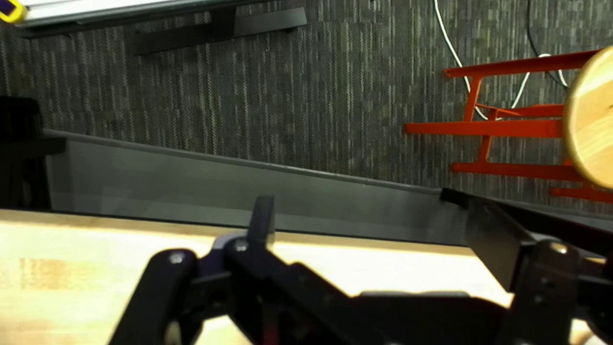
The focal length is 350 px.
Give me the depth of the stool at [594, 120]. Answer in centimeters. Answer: 74.3
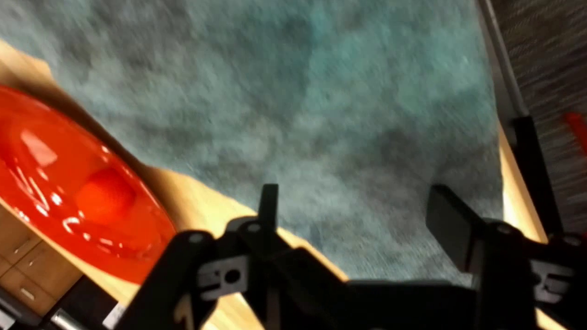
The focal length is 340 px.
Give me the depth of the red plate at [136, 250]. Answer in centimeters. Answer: 36.5
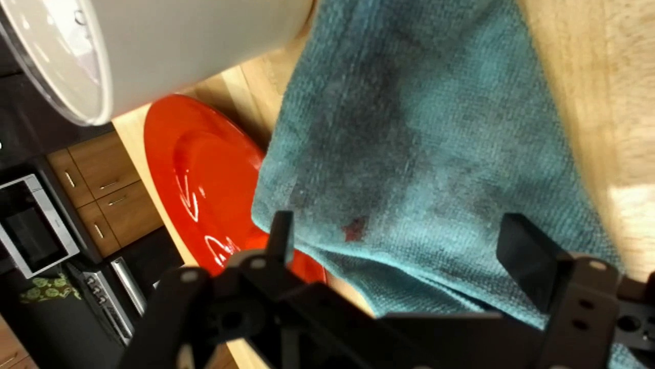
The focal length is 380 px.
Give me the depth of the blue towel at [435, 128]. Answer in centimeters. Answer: 15.7
